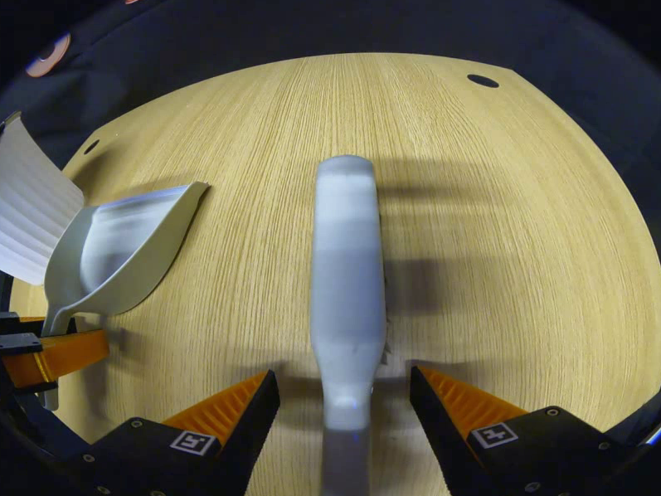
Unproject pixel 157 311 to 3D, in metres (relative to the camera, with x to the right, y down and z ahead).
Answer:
(-0.123, 0.049, 0.154)

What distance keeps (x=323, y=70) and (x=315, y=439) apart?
402 millimetres

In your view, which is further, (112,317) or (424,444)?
(112,317)

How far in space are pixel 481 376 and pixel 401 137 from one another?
20.1cm

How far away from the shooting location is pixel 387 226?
16.0cm

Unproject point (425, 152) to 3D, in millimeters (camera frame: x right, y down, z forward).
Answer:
(72, -85, 183)

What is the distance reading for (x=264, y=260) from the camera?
0.522 feet

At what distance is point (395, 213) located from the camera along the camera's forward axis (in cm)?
16.3

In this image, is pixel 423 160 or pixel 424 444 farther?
pixel 423 160

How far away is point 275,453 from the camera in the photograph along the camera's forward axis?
4.14 inches

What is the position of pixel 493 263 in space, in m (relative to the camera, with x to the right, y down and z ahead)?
(0.099, 0.009, 0.140)

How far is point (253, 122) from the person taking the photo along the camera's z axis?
0.228 m

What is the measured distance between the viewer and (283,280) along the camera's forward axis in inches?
5.97

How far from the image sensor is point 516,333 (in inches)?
4.67

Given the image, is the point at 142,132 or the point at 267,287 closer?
the point at 267,287

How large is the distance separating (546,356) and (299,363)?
0.149 m

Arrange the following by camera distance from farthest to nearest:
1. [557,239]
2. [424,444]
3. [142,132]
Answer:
[142,132], [557,239], [424,444]

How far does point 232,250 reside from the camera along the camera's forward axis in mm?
166

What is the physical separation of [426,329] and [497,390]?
0.206 feet

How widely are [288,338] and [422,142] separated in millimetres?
188

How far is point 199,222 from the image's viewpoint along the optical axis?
181mm

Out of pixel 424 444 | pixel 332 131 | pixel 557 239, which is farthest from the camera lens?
pixel 332 131

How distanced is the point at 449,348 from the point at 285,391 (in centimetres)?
9.4
